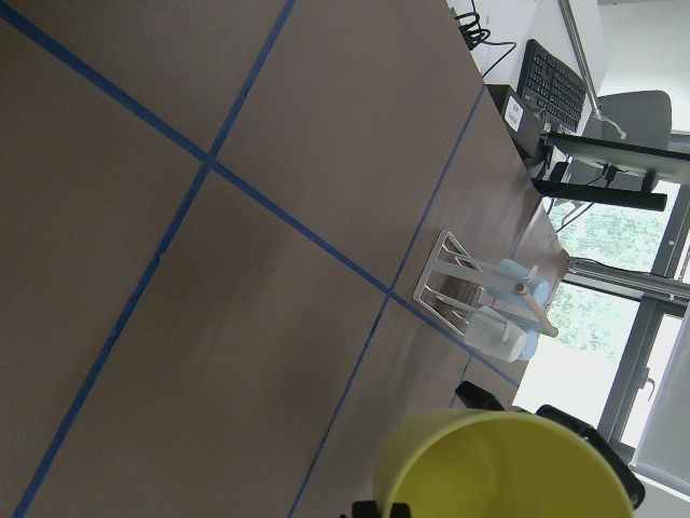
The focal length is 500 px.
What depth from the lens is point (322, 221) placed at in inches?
25.13

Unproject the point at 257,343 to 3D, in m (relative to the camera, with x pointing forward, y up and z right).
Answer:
(0.602, -0.098, -0.106)

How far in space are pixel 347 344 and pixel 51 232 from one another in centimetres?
44.1

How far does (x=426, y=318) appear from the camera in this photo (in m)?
0.91

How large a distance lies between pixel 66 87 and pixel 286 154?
23.4cm

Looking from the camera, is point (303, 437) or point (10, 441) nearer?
point (10, 441)

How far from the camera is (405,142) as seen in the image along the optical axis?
731 mm

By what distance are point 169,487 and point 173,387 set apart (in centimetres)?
12.1

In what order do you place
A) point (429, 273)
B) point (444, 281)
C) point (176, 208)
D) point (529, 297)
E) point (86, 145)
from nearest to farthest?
point (86, 145)
point (176, 208)
point (529, 297)
point (429, 273)
point (444, 281)

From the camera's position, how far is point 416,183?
2.552 feet

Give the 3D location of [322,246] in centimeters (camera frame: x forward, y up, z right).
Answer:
(64.9, 2.0, -2.9)

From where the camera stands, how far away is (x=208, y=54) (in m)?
0.47

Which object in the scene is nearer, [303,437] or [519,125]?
[303,437]

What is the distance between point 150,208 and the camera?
1.509 ft

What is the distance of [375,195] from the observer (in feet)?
2.32

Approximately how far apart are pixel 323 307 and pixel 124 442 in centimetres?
28.9

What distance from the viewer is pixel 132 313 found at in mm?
471

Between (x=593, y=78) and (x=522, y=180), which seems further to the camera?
(x=593, y=78)

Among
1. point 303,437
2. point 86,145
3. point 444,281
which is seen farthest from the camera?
point 444,281

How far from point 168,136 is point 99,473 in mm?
329

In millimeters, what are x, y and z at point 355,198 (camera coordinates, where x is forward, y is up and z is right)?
(675, 86, 13)

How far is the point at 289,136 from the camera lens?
22.18 inches

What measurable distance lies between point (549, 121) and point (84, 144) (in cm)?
122.8
